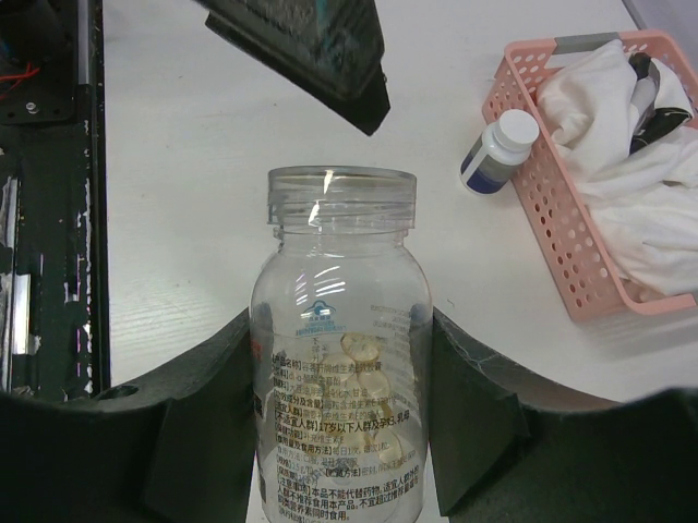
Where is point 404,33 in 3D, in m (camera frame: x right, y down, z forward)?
(0.069, -0.287, 0.528)

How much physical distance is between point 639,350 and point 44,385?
536 mm

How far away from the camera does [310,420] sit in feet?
0.33

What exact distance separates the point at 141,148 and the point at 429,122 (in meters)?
0.31

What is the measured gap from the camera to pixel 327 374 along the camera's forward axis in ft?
0.32

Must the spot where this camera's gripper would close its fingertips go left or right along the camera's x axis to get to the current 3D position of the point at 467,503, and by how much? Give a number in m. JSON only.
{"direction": "right", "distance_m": 0.027}

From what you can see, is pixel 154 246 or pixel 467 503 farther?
pixel 154 246

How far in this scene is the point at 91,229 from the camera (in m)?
0.39

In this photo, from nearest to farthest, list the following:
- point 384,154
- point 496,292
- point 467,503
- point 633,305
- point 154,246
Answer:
point 467,503, point 633,305, point 154,246, point 496,292, point 384,154

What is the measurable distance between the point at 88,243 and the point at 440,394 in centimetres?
37.7

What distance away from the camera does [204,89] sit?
0.46 m

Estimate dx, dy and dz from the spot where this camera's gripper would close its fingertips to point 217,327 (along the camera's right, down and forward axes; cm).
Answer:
(-11.3, 4.0, 22.2)

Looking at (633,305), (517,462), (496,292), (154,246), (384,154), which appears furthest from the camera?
(384,154)

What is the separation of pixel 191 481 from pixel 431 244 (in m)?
0.38

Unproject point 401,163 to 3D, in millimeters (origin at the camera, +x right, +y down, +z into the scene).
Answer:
(57, -106, 458)

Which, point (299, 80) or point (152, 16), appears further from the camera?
point (152, 16)

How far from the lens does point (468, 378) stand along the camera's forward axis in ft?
0.28

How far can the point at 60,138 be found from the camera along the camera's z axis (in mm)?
412

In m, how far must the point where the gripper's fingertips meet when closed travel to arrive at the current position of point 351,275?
0.05

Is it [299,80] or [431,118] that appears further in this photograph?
[431,118]

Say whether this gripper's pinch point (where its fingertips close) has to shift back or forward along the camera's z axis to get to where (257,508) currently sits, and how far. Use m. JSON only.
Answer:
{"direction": "forward", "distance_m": 0.177}

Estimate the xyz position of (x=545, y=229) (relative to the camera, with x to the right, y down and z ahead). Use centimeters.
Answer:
(19.8, -3.4, 42.6)

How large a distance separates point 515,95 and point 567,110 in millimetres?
52

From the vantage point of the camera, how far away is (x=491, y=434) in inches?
2.86

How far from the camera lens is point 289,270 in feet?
0.34

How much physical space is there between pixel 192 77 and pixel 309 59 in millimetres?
452

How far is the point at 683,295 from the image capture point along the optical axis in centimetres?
34.8
